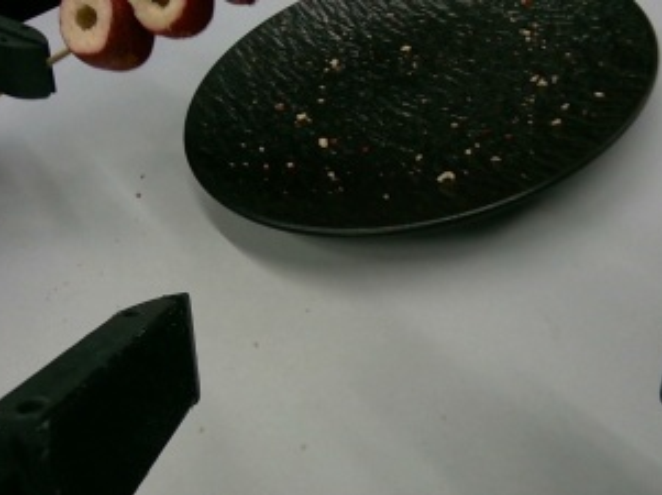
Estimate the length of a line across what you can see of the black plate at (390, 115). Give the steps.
True size ≈ 19.1 cm
Edge pixels: (188, 117), (634, 117)
Size in the image = 634 − 188 = 446 px
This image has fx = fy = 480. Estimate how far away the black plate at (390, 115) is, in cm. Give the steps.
Distance from the camera = focal length × true size / size in the image = 480 × 19.1 / 446 = 20.6 cm
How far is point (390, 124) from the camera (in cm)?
21.4
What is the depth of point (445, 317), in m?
0.158
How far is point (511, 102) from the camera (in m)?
0.202
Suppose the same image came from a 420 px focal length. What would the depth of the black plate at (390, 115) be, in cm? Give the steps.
Distance from the camera = focal length × true size / size in the image = 420 × 19.1 / 446 = 18.0 cm
